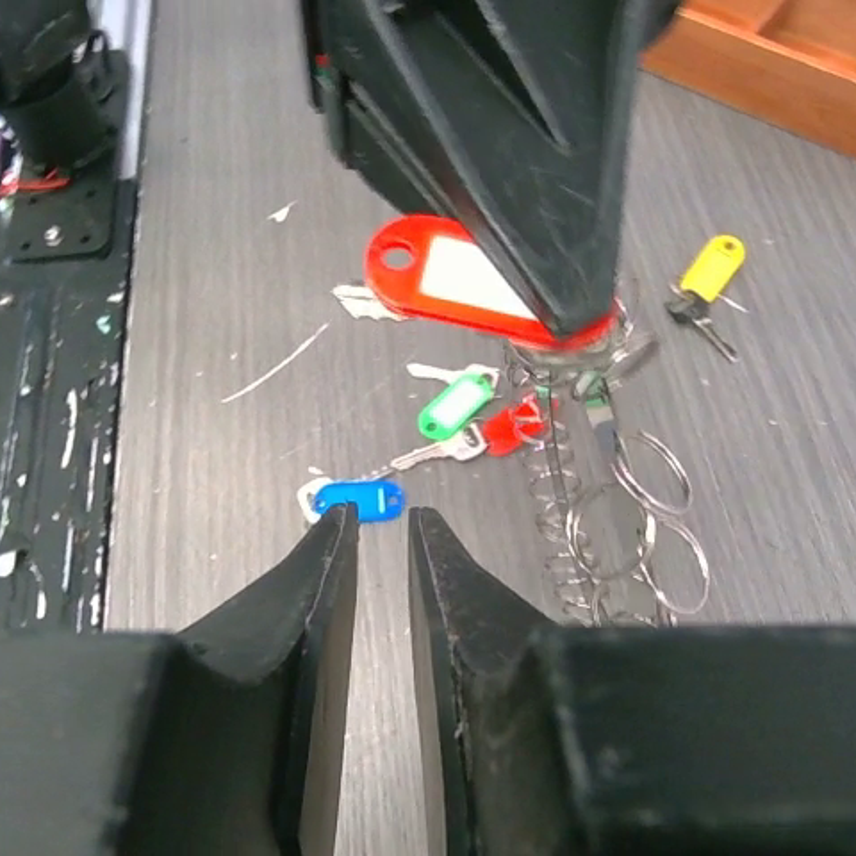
Query: Distance the end effector must still advance to draw level with the yellow key at (x=719, y=259)?
Result: ~273 millimetres.
Query: What advance is still needed to bring the fingertips level with the white label at (x=459, y=275)?
Result: ~26 millimetres.
Query: State the lateral offset of the white label at (x=459, y=275) with respect to the gripper tips.
Result: Right by 15 millimetres.
Query: Robot, how far are your fingertips from the blue key at (x=378, y=500)?
Result: ~231 millimetres.
Query: How far does the red key tag at (x=518, y=423) sit from the gripper fingertips?
Result: ~254 millimetres.
Query: how far left or right do the fingers have to go to be in line with the yellow key at (x=719, y=259)
Result: Right by 202 millimetres.
